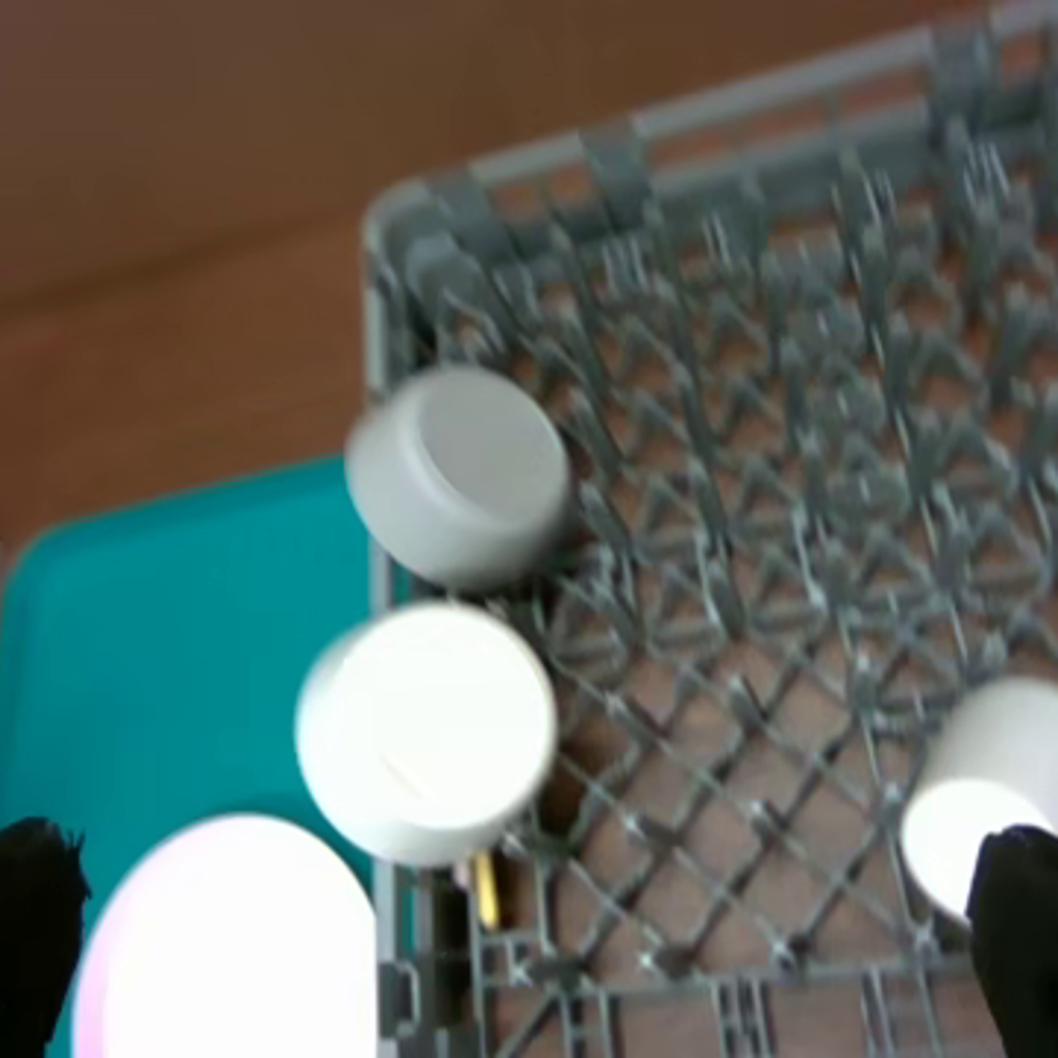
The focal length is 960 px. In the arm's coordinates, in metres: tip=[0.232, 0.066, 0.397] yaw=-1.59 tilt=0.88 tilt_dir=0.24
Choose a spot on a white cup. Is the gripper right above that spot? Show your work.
White cup: at (1033, 762)
Where the gripper would land: (775, 925)
Offset right in the picture ≈ 0.103 m
Offset up in the picture ≈ 0.054 m
Picture right, in the arm's axes = (cos(yaw), sin(yaw)) = (cos(-1.59), sin(-1.59)) = (-0.019, -1.000)
Picture up, in the arm's axes = (-sin(yaw), cos(yaw)) = (1.000, -0.019)
Move = offset right * picture right + offset up * picture up = 0.103 * (-0.019, -1.000) + 0.054 * (1.000, -0.019) = (0.052, -0.104) m
Target = tip + move = (0.232, 0.066) + (0.052, -0.104) = (0.284, -0.038) m
Length of the move = sqrt(0.052^2 + (-0.104)^2) = 0.116 m
Lined up (within 0.02 m)? 0.116 >= 0.02, so no
